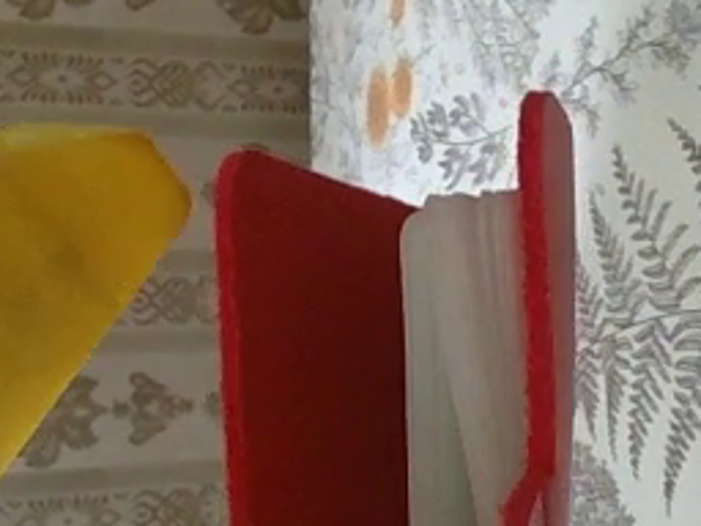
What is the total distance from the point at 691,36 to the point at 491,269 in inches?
7.53

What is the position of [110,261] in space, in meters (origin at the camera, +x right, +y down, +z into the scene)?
(-0.036, 0.000, 0.170)

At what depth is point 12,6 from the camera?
70.4 centimetres

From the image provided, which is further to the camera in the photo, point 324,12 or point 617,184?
point 324,12

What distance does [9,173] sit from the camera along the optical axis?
16.4 cm

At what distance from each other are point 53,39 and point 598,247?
49.7 cm

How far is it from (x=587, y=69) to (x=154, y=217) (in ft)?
0.600

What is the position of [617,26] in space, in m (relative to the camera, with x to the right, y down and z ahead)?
(0.075, -0.066, 0.294)

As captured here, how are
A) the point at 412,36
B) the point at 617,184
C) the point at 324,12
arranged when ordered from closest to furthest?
the point at 617,184
the point at 412,36
the point at 324,12

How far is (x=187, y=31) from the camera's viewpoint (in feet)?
2.396

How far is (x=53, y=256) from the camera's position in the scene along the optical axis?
0.169m

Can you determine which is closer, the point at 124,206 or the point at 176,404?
the point at 124,206

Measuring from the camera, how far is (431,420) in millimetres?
93

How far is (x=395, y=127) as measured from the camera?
501 millimetres

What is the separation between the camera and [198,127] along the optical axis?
733 mm

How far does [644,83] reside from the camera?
0.919 feet

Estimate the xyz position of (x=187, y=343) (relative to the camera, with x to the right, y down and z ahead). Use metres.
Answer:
(-0.106, 0.054, 0.734)

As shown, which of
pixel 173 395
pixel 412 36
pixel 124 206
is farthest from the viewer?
pixel 173 395

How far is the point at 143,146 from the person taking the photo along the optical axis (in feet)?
0.538

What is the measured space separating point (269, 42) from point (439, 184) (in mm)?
336

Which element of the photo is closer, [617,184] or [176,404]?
[617,184]

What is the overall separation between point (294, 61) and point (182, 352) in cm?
21.0
